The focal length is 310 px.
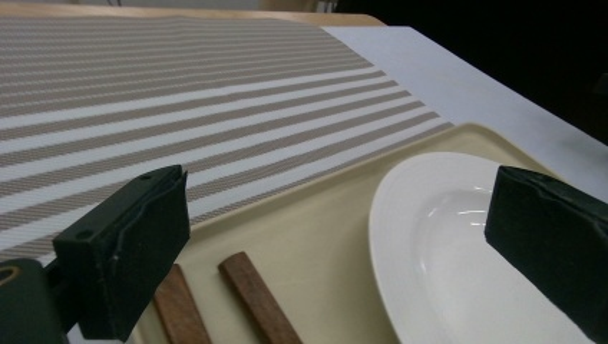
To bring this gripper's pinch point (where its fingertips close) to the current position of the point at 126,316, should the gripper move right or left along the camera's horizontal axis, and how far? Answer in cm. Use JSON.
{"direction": "left", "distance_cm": 4.7}

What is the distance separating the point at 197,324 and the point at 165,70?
22.9cm

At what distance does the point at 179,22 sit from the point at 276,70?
0.437 feet

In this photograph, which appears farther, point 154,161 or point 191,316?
point 154,161

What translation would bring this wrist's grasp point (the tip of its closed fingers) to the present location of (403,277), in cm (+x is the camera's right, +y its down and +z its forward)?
(4.2, 4.9, 5.0)

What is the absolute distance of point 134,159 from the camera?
198mm

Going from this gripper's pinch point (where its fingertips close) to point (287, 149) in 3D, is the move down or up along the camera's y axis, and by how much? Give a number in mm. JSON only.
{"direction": "up", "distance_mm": 24}

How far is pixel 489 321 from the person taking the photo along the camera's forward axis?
0.183 m

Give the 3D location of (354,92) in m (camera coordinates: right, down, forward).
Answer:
(0.059, -0.088, 0.348)

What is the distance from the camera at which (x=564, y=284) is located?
6.9 centimetres

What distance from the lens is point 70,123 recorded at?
20.5cm

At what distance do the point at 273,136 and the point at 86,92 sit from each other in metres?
0.143

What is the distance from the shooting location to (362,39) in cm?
47.8

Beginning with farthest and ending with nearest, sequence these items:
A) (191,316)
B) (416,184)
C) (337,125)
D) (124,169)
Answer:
(337,125), (416,184), (124,169), (191,316)

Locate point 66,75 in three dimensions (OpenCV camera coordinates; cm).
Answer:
(-18.3, -7.5, 23.9)

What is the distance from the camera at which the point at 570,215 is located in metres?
0.068

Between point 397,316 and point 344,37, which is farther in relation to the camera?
point 344,37

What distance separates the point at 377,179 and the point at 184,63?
0.210 m

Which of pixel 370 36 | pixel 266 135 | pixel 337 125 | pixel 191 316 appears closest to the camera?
pixel 191 316

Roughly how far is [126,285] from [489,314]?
0.670ft

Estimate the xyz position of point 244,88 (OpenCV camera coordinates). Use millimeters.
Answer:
(-55, -79, 294)

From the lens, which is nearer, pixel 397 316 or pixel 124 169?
pixel 397 316

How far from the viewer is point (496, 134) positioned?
34.3 cm

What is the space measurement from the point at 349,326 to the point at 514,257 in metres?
0.101

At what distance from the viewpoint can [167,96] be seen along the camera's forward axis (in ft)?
0.829

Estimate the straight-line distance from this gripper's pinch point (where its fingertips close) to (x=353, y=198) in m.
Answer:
0.115

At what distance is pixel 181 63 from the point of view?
0.294 metres
